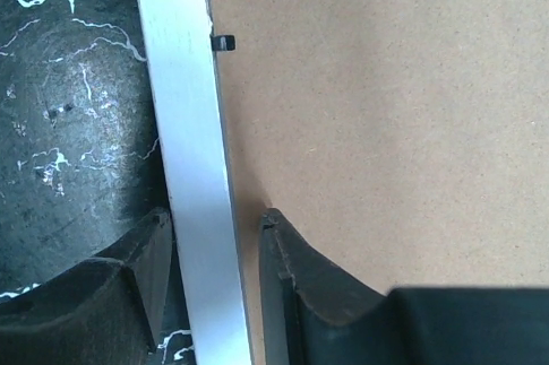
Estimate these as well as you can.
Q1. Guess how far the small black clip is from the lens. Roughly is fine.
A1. 142 mm.

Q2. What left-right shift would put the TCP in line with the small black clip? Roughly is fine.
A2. Right by 4 mm.

